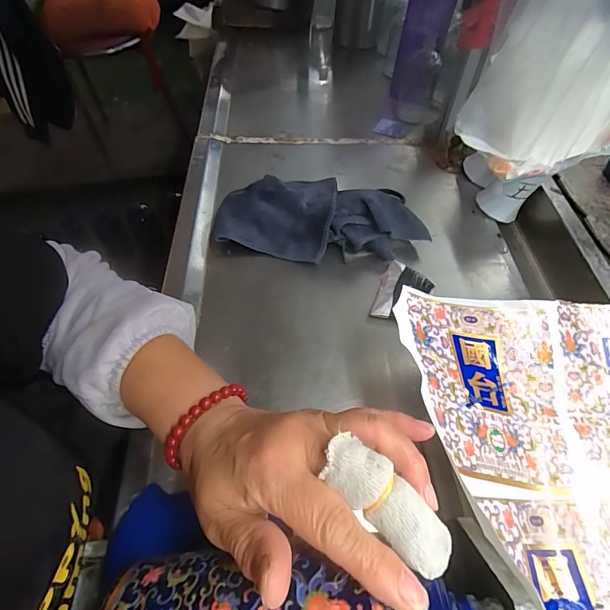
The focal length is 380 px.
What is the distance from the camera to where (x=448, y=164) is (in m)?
0.581

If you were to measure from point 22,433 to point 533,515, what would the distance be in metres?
0.329

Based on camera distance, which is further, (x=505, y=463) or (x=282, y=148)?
(x=282, y=148)

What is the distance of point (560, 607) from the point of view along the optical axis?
0.770 ft

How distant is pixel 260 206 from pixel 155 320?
0.759 feet

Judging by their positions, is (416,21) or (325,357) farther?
(416,21)

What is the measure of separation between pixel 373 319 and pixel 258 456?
0.260 meters

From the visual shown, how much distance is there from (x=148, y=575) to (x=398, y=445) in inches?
5.68

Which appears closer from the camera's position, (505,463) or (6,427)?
(6,427)

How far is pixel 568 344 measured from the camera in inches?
12.91

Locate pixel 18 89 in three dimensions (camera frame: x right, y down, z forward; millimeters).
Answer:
(-951, -715, 1257)

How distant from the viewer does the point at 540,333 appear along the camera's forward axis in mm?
328

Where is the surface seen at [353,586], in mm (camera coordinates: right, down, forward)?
(21, 123, 166)

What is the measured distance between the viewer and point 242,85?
805mm

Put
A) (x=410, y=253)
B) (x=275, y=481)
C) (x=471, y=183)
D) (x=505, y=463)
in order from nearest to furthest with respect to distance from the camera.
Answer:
(x=275, y=481)
(x=505, y=463)
(x=410, y=253)
(x=471, y=183)

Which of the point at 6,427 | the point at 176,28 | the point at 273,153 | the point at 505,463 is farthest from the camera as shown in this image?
the point at 176,28

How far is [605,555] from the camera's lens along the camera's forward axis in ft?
0.838

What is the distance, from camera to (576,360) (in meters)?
0.326

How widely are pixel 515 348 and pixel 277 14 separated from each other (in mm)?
878

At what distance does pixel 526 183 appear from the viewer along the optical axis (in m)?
0.481

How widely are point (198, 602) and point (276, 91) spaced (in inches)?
32.88

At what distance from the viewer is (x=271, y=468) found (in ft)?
0.582

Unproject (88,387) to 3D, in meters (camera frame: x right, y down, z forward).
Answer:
(-0.152, 0.058, 0.267)
